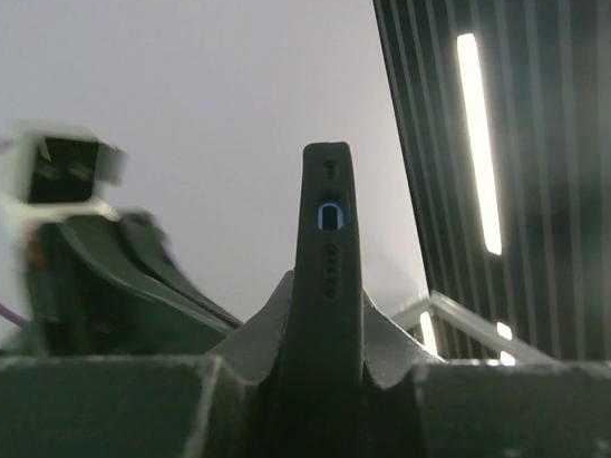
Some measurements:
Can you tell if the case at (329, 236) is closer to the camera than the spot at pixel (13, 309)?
Yep
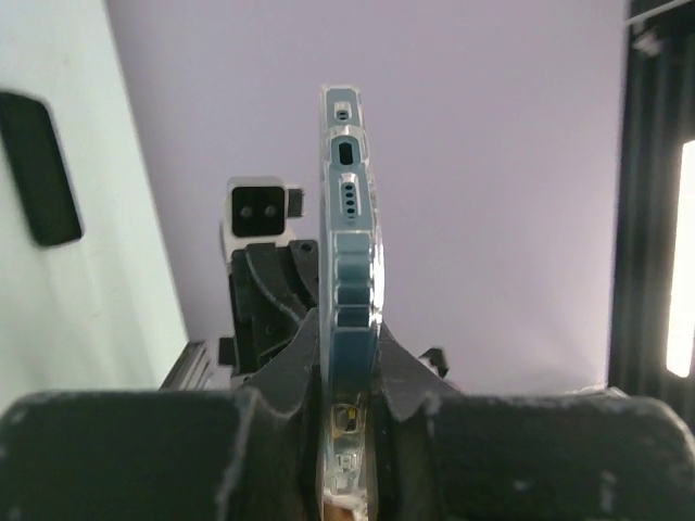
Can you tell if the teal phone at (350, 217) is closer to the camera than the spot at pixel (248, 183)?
Yep
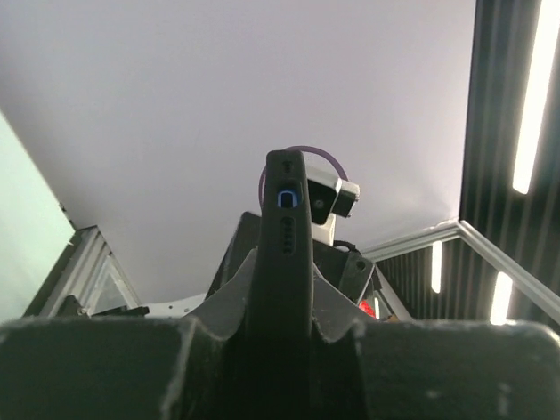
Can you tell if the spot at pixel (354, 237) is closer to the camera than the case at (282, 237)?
Nope
